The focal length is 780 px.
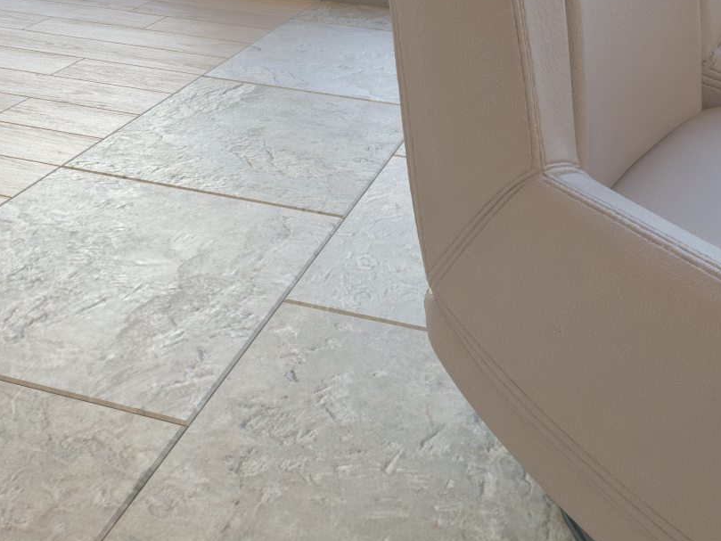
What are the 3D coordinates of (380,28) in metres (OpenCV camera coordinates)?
(0.07, -0.85, 2.95)

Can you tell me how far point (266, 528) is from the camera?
37.9 inches

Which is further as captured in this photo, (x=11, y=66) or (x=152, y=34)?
(x=152, y=34)

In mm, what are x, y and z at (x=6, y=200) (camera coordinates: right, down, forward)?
(-759, -144, 1732)

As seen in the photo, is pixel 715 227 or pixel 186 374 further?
pixel 186 374

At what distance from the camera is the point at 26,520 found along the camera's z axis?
970 mm

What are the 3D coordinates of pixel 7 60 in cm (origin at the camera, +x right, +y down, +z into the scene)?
(-108, -63, 253)

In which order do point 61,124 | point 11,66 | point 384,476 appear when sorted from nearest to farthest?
point 384,476 < point 61,124 < point 11,66

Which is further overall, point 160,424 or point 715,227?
point 160,424

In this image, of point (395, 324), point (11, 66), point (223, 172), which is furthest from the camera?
point (11, 66)

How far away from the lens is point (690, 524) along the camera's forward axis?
1.81 ft

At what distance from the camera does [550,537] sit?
3.14 ft

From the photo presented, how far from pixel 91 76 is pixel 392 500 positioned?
6.11ft

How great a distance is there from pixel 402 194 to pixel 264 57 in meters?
1.05

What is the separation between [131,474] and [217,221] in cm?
74

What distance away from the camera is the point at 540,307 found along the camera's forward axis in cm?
65

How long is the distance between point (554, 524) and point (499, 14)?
0.64m

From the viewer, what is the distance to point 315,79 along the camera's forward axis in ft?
8.08

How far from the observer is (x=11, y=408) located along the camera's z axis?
115cm

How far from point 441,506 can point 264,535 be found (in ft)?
0.78

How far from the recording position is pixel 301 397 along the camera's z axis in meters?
1.19

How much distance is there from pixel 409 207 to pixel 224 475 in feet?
2.87

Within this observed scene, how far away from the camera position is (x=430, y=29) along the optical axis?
0.70m
